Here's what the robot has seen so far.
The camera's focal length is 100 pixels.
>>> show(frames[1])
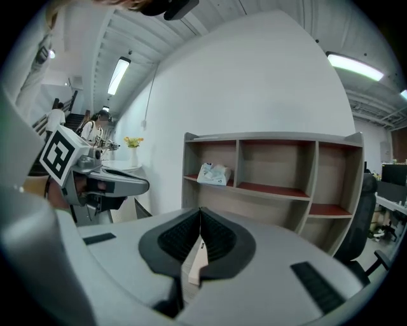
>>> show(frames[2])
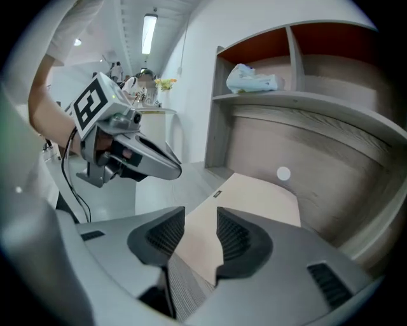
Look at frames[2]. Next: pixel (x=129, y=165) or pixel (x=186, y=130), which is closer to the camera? Pixel (x=129, y=165)
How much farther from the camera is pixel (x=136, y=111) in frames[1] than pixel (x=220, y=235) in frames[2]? 145.9 cm
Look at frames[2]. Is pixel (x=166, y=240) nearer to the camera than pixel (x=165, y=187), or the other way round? Pixel (x=166, y=240)
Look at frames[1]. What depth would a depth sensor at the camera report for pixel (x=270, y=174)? 41.4 cm
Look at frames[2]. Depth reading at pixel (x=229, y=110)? 43.3 cm
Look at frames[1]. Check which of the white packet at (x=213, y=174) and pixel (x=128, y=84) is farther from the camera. Pixel (x=128, y=84)
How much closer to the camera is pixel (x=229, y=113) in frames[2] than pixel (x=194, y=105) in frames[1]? 25.4 cm
